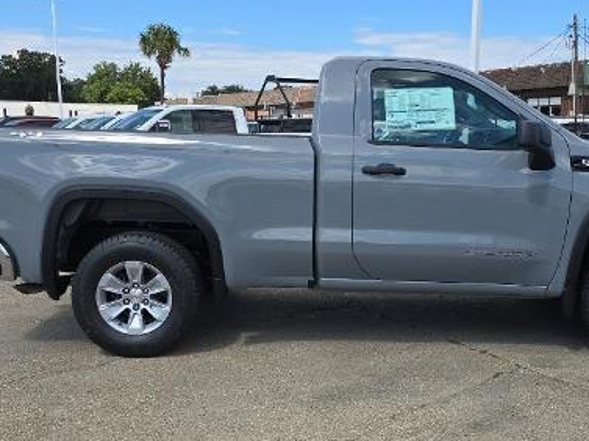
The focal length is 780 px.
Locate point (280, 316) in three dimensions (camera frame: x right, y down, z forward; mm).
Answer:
(-110, 771, 6275)

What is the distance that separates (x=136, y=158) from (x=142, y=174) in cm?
11

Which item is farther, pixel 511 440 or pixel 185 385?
pixel 185 385

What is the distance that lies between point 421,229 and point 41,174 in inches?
96.2

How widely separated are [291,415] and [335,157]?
1.65 m

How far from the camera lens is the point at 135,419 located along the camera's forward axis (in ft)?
13.9

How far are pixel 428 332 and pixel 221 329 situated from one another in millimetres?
1561

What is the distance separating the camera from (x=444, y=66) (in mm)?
5009

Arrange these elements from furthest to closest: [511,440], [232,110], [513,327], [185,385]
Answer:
[232,110], [513,327], [185,385], [511,440]

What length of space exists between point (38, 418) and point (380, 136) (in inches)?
102

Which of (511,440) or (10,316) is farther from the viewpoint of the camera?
(10,316)

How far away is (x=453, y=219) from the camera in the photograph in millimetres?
4897

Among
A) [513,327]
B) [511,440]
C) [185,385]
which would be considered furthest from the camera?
[513,327]

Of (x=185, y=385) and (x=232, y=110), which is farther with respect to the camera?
(x=232, y=110)

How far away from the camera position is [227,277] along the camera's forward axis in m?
5.13

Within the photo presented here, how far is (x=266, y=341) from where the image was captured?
558cm

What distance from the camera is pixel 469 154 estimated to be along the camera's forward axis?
4.89 metres

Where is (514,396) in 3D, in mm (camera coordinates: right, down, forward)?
(1272, 1016, 4424)

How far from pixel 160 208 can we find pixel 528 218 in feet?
7.88

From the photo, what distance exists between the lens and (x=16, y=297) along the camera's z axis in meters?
7.13

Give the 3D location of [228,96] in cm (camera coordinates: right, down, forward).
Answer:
(-615, -1174, 7454)

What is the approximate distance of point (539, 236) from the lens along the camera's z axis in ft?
16.0

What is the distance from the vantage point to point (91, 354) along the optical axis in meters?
5.38
